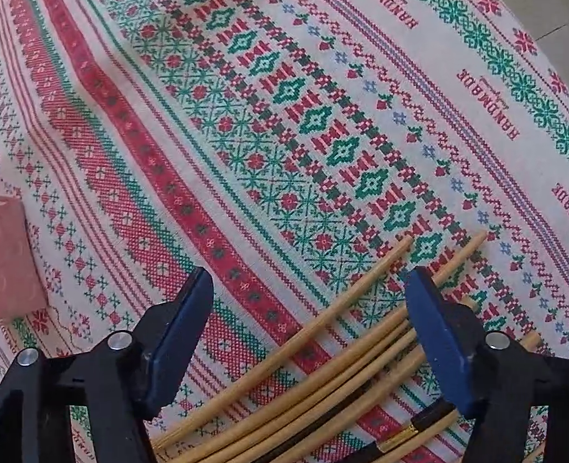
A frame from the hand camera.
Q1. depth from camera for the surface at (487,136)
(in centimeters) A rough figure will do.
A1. 13 centimeters

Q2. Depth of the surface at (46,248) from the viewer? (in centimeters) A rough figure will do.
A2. 16 centimeters

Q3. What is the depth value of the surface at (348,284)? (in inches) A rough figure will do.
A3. 6 inches

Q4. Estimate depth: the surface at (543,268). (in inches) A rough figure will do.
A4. 5 inches

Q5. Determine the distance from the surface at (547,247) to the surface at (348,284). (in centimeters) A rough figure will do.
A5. 10 centimeters

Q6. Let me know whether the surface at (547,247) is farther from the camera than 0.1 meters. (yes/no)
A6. yes

